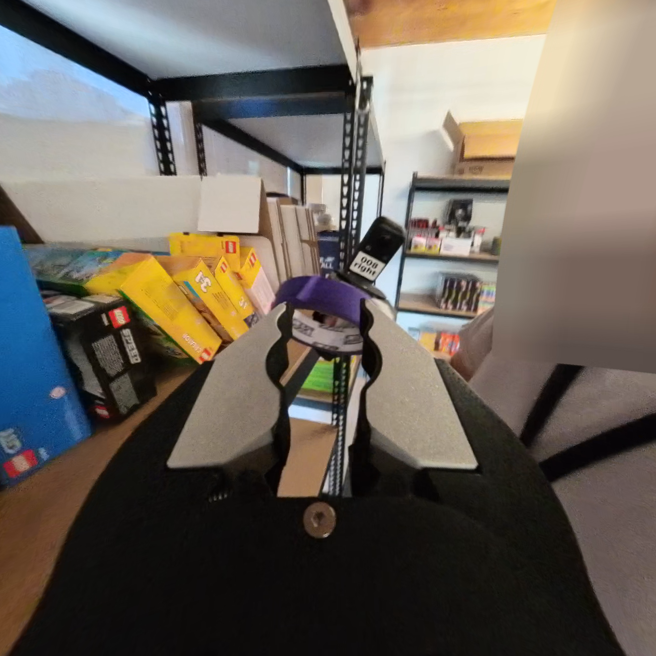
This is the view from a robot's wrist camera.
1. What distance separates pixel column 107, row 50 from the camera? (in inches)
25.9 inches
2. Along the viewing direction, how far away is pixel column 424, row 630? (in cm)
3.9 centimetres
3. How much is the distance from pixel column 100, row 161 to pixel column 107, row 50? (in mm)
470 millimetres
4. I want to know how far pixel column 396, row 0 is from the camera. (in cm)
235.4 centimetres
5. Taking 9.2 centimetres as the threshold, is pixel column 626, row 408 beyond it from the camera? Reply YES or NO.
YES
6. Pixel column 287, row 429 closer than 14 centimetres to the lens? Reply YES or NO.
YES
